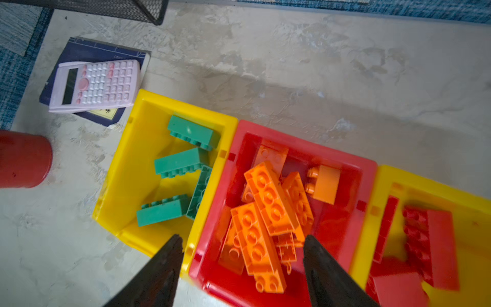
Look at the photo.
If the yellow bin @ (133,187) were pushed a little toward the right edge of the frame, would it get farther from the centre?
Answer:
no
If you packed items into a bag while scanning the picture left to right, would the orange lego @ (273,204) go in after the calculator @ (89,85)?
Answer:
yes
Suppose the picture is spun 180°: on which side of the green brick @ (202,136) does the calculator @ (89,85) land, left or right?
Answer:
right
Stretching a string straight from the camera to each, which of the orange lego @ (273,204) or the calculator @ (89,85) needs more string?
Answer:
the calculator
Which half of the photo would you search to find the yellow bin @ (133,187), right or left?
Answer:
left
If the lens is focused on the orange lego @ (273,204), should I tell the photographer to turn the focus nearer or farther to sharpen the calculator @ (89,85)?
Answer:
farther
